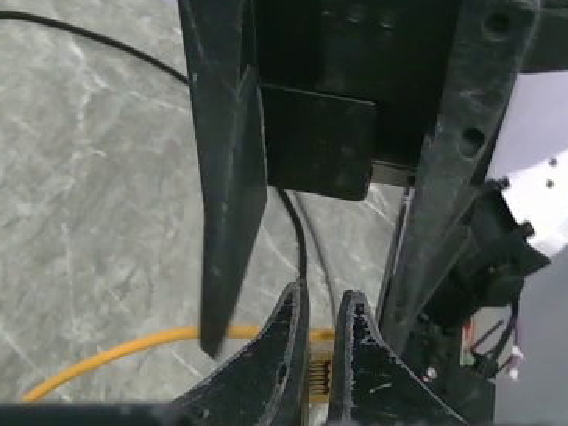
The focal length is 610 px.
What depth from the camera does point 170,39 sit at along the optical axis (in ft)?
2.24

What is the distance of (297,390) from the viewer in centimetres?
8.5

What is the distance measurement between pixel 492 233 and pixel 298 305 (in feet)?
1.25

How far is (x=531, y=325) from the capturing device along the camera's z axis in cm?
63.9

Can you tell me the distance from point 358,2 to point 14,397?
33.3 cm

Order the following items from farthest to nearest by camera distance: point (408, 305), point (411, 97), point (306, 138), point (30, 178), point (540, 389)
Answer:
point (540, 389)
point (30, 178)
point (306, 138)
point (411, 97)
point (408, 305)

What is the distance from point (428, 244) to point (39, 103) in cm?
46.1

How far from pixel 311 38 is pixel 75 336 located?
1.030ft

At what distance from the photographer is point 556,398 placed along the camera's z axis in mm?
583

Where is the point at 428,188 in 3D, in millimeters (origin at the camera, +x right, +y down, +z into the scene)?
(42, -7, 175)

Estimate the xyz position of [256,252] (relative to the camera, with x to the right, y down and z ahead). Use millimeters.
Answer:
(-23, 35, 545)

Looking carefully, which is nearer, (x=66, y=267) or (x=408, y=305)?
(x=408, y=305)

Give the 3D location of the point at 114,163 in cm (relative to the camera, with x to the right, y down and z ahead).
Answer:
(-14.2, -4.2, 54.2)

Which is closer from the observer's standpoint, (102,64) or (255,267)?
(255,267)

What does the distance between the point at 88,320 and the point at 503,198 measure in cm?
32.4

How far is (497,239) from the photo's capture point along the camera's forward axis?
46.8 centimetres

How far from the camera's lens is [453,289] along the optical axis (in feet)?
1.72

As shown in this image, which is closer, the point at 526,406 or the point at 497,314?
the point at 526,406

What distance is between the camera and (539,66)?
0.27 metres

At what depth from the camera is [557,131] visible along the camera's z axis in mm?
739

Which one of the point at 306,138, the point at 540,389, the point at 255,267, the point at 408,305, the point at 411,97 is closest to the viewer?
the point at 408,305

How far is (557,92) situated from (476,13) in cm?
62.0

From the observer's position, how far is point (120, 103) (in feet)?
1.94
